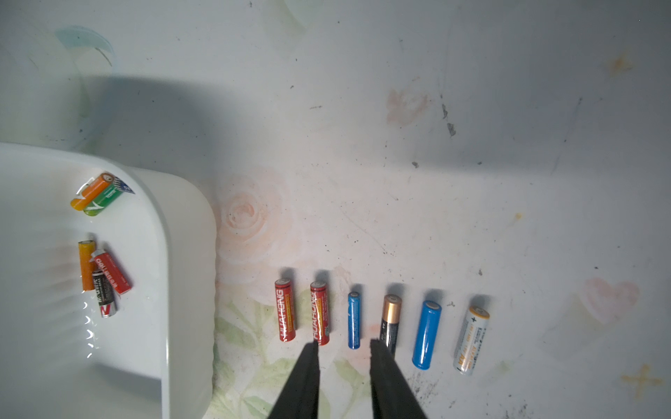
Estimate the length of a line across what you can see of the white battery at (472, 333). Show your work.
Physical size: about 5.0 cm
Edge pixels: (461, 372), (480, 308)
Size in pixels = sqrt((480 - 461)^2 + (372 - 308)^2) = 67 px
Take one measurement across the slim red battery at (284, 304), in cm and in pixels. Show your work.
Physical size: about 5.0 cm
Edge pixels: (282, 278), (288, 341)
Size in pixels = sqrt((288 - 282)^2 + (341 - 278)^2) = 63 px
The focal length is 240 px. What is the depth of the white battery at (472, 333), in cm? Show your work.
Depth = focal length * physical size / size in pixels = 240 * 5.0 / 67 = 17.9 cm
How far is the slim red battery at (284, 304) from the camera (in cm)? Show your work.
Depth = focal length * physical size / size in pixels = 240 * 5.0 / 63 = 19.0 cm
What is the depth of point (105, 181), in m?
0.20
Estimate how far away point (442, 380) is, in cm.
19.7
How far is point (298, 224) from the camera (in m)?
0.19
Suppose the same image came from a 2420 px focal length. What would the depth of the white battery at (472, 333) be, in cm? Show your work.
Depth = focal length * physical size / size in pixels = 2420 * 5.0 / 67 = 180.6 cm
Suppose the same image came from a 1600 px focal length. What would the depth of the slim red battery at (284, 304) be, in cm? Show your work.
Depth = focal length * physical size / size in pixels = 1600 * 5.0 / 63 = 127.0 cm
